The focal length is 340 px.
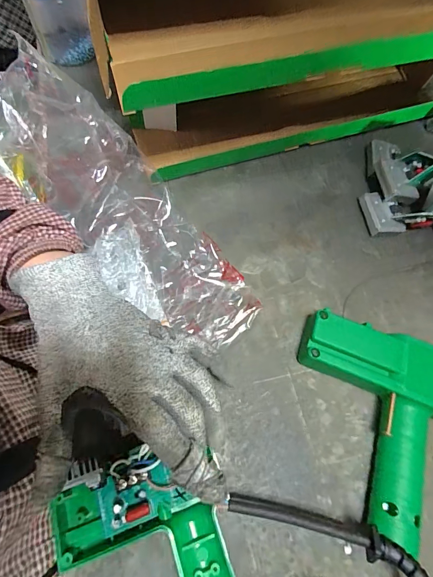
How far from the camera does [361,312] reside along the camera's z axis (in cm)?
33.5

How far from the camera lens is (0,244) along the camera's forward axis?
23.7 centimetres

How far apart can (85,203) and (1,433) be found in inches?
10.55

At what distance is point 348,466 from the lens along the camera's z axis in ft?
0.97

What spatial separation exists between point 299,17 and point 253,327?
314 millimetres

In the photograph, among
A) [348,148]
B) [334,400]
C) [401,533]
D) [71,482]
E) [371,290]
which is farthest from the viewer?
[348,148]

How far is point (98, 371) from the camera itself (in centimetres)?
21.7

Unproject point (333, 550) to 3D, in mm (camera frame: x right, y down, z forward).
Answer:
(79, 180, 281)

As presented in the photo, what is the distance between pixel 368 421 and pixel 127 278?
231 millimetres

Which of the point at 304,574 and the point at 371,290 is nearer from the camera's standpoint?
the point at 304,574

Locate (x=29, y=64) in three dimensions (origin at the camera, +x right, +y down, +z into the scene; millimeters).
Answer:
(-197, -237, 306)

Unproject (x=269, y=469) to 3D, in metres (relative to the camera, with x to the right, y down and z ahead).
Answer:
(0.038, 0.134, 0.290)

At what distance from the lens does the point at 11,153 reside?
339 millimetres

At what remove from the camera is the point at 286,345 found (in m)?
0.32

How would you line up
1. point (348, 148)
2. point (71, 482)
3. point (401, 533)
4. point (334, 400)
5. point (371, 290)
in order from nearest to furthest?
point (71, 482) < point (401, 533) < point (334, 400) < point (371, 290) < point (348, 148)

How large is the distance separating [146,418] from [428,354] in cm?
23.1

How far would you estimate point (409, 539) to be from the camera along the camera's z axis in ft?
0.88

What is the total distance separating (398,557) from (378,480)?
4.4 centimetres

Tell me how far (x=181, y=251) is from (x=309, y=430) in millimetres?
183

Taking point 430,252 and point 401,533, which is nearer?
point 401,533

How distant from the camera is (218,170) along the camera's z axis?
36.8 centimetres

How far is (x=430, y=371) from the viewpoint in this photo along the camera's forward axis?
0.978 ft

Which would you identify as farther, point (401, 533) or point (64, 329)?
point (401, 533)
